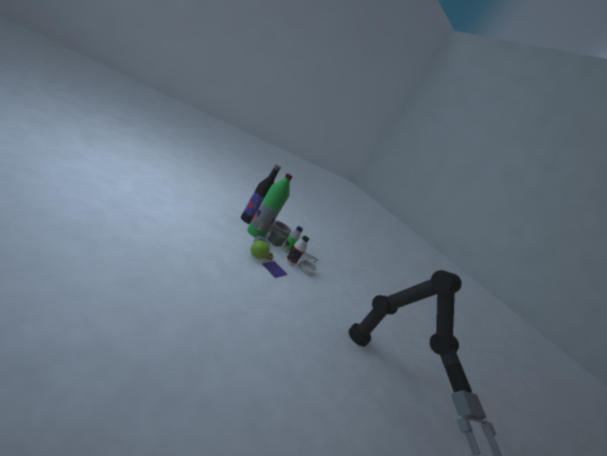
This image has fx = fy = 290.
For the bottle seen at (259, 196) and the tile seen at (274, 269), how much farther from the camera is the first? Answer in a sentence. Seen from the camera, the bottle seen at (259, 196) lies further off than the tile seen at (274, 269) by about 0.17 metres.
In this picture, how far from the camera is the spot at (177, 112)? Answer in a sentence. From the viewpoint of this photo, the spot at (177, 112) is 2.43 metres away.
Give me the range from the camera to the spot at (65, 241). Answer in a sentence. The estimated depth of the spot at (65, 241) from the camera is 0.72 metres.
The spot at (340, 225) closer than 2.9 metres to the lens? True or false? True.
